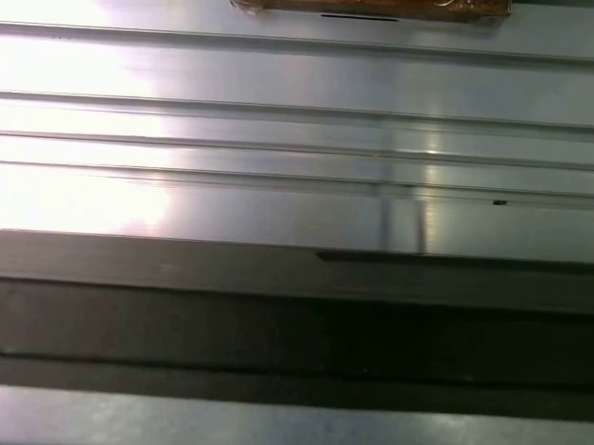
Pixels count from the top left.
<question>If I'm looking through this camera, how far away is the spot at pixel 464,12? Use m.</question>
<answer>0.210m</answer>
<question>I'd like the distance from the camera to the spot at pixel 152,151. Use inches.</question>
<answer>8.7in</answer>
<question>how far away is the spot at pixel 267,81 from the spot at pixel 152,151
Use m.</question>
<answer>0.079m</answer>
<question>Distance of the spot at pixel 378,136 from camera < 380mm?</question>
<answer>yes</answer>
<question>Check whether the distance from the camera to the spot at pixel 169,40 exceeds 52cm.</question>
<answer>no</answer>
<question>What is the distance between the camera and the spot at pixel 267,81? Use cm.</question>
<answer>21.8cm</answer>
